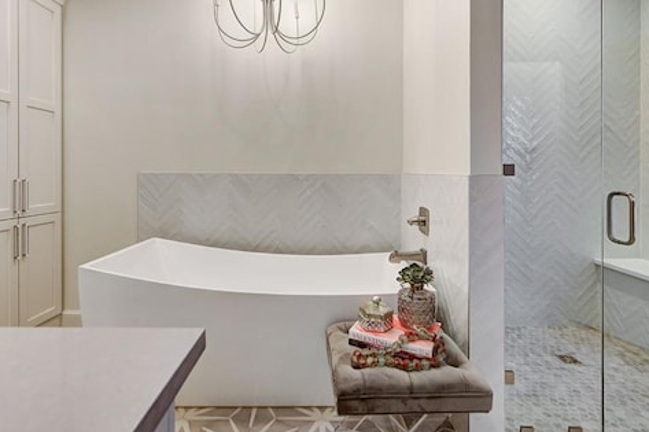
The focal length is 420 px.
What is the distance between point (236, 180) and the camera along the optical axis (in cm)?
289

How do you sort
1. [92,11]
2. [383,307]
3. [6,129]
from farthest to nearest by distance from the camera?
1. [92,11]
2. [6,129]
3. [383,307]

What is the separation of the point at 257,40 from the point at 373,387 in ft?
7.68

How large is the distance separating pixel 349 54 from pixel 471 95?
1352mm

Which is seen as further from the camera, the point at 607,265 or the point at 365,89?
the point at 365,89

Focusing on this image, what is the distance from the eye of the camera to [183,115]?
2.87 meters

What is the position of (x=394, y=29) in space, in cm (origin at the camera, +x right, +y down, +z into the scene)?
(48, -129, 288)

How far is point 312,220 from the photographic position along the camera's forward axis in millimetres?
2939

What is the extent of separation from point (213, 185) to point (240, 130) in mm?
431

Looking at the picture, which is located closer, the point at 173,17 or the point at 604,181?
the point at 604,181

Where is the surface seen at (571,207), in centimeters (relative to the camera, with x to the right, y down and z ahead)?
(135, -5, 242)

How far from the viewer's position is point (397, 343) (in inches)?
64.0

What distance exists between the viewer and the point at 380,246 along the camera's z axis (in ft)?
9.79

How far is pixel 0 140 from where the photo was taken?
223cm

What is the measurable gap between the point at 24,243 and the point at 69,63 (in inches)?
50.4

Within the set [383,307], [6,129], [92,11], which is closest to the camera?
[383,307]

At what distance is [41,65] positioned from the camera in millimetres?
2543

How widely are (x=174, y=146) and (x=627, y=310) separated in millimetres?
2881

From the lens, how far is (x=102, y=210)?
9.41 ft

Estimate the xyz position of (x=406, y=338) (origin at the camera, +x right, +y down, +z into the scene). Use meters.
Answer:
(0.30, 0.46, 1.64)

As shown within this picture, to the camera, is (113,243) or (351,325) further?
(113,243)

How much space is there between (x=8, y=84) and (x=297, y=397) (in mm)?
2350

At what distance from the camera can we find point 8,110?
2.28 meters
